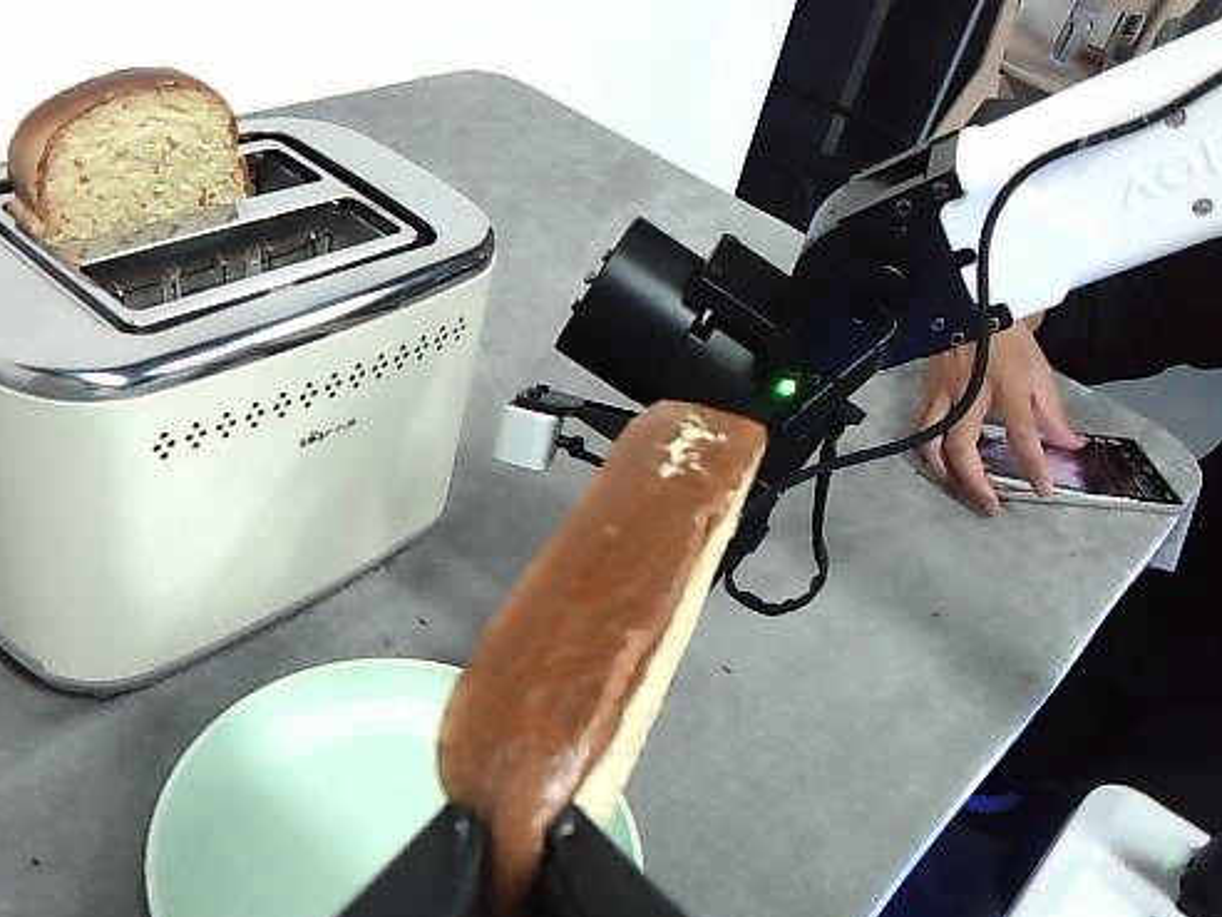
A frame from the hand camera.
Between the toaster @ x=175, y=433 and the phone @ x=1106, y=470, the greater distance from the camera belongs to the phone.
The scene depth at the bread @ x=130, y=150 is 18.0 inches.
In real life, the bread @ x=130, y=150 is about 3.9 inches long.
